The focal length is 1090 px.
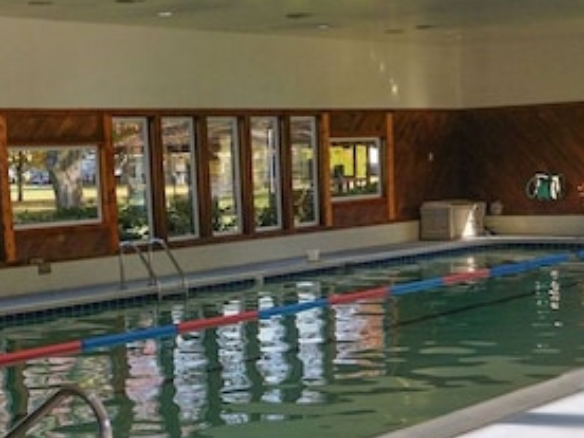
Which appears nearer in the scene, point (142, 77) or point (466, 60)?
point (142, 77)

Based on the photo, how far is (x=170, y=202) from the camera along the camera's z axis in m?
14.3

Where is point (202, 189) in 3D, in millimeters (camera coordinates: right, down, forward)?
(-1199, -395, 14567)

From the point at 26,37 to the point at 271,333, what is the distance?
485 cm

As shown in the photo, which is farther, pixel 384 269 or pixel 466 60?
pixel 466 60

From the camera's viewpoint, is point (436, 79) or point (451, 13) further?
point (436, 79)

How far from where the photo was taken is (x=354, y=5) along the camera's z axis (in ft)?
41.4

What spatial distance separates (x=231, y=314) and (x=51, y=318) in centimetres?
190

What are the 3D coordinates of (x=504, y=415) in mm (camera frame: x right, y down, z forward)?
(1024, 960, 5453)

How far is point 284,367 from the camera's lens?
8.11 metres

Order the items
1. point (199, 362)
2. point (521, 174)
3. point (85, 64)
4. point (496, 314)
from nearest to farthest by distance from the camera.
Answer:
point (199, 362), point (496, 314), point (85, 64), point (521, 174)

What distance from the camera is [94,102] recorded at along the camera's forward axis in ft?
42.8

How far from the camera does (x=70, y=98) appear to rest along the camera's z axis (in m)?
12.8

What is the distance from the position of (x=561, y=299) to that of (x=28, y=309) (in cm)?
537

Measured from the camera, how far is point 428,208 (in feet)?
58.5

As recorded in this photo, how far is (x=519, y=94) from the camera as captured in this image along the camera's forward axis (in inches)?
725

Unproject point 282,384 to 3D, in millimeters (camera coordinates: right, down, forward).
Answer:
(-66, 1128, 7480)

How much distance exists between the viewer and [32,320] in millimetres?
11032

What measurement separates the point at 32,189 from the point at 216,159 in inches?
126

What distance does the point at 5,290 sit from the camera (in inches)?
472

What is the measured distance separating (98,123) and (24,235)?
68.0 inches

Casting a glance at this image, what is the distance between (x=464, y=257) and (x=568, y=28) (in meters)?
3.64

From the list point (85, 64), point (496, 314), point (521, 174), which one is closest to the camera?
point (496, 314)
